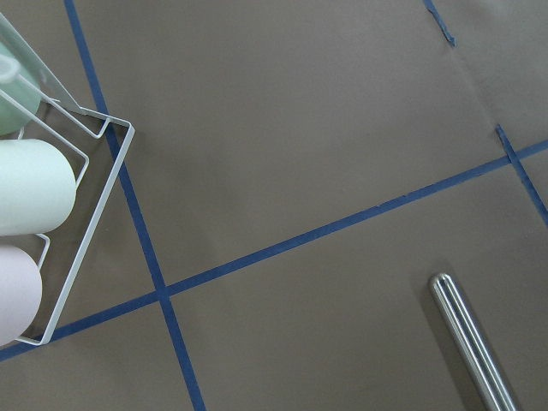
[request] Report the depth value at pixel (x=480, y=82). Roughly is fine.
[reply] 18 inches
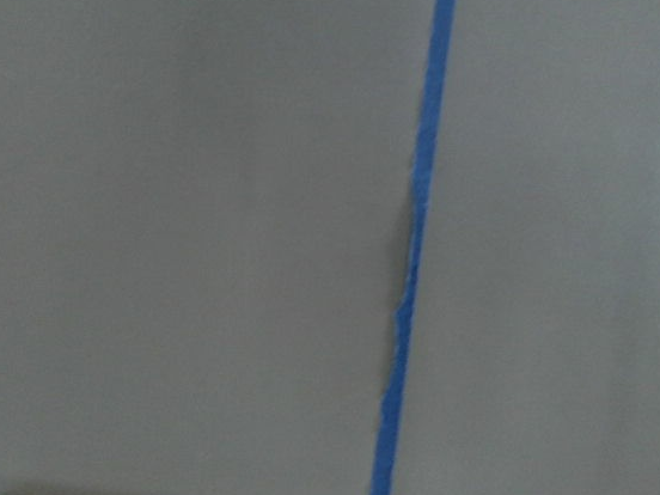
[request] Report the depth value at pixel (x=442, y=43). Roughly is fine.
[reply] 11 inches
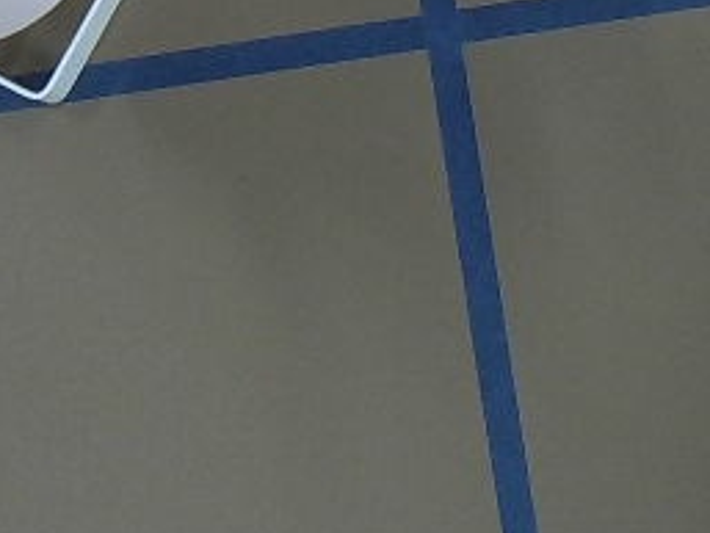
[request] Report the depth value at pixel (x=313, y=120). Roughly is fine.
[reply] 14 inches
